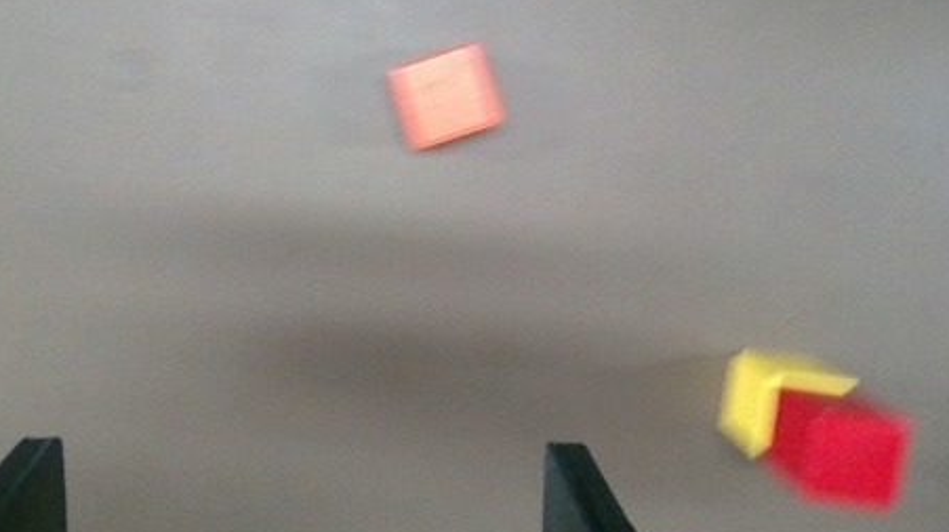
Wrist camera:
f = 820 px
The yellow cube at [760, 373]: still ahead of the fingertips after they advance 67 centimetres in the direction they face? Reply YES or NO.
NO.

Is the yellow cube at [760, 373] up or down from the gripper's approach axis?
It's down in the gripper's frame.

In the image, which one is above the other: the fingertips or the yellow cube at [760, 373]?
The yellow cube at [760, 373] appears above the fingertips in the image.

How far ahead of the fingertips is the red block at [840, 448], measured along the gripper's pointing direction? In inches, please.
Looks like 10.6 inches.

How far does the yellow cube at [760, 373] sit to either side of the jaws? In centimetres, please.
It's 25.7 centimetres to the right.

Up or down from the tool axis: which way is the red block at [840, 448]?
Shift down.

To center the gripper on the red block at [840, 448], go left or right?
Going by the photo, right.

